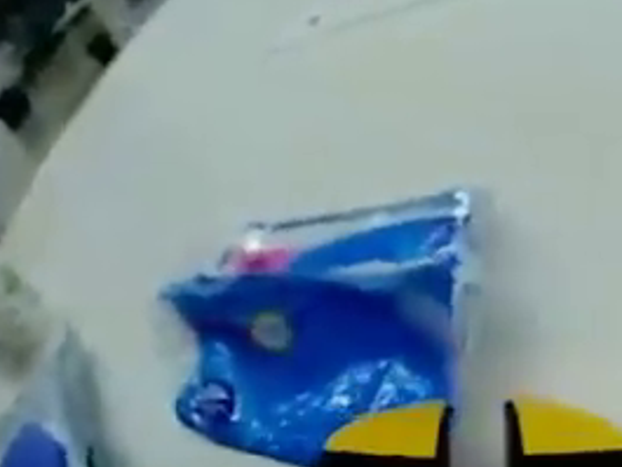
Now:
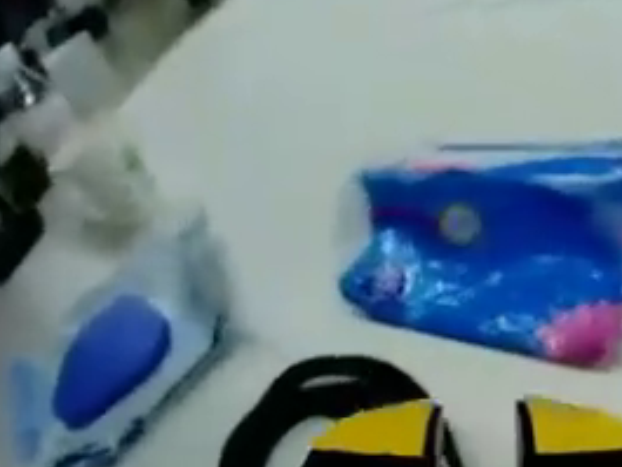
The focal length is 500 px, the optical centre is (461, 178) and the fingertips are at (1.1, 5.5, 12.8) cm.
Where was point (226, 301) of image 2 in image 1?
[102, 424]
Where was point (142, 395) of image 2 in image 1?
out of view
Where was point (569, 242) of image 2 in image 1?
[381, 341]
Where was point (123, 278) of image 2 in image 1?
[22, 405]
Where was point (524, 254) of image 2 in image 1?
[340, 358]
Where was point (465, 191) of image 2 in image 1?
[271, 294]
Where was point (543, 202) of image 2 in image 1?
[347, 301]
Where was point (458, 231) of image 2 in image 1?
[271, 340]
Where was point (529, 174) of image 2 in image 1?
[328, 269]
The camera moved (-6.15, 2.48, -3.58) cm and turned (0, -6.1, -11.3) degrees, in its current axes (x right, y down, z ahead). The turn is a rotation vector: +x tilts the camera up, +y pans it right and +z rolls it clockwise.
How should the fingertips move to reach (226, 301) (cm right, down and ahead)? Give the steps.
Same point in image 1: (102, 424)
Lens distortion: too large to triangulate
Depth ≈ 24.6 cm
Right of the camera ≈ -12.9 cm
Down from the camera ≈ 6.7 cm
Offset = (right, down, depth) - fingertips = (-12.9, 6.7, 24.6) - (1.1, 5.5, 12.8) = (-14.0, 1.2, 11.8) cm
Between the fingers? no
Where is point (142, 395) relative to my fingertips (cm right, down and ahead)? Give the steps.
Same point in image 1: out of view, so can't triangulate
Depth ≈ 20.3 cm
Right of the camera ≈ -16.7 cm
Down from the camera ≈ 11.3 cm
Offset = (right, down, depth) - fingertips = (-16.7, 11.3, 20.3) - (1.1, 5.5, 12.8) = (-17.8, 5.8, 7.5) cm
Between the fingers? no
